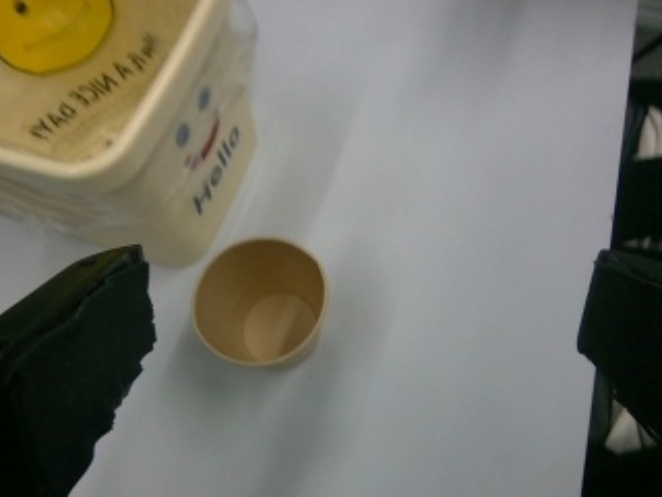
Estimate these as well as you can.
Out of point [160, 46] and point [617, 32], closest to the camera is point [160, 46].
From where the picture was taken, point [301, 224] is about 347 mm away.
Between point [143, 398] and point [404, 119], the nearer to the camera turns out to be point [143, 398].
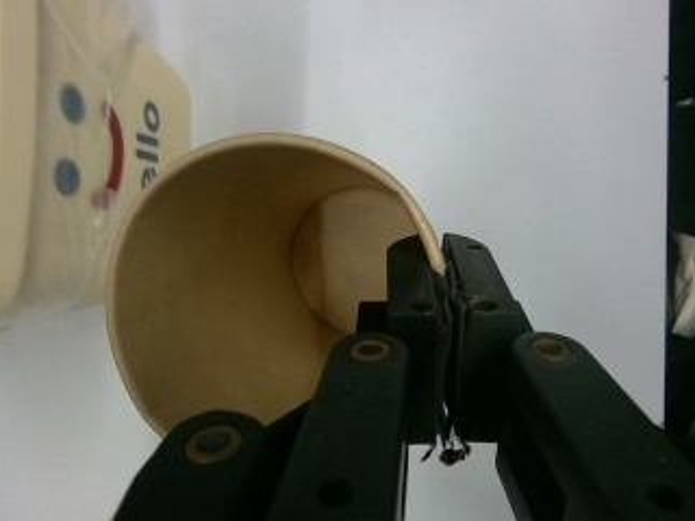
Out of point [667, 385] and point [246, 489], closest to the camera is point [246, 489].
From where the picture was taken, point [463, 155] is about 272 mm away.
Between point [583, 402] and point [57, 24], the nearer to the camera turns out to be point [583, 402].
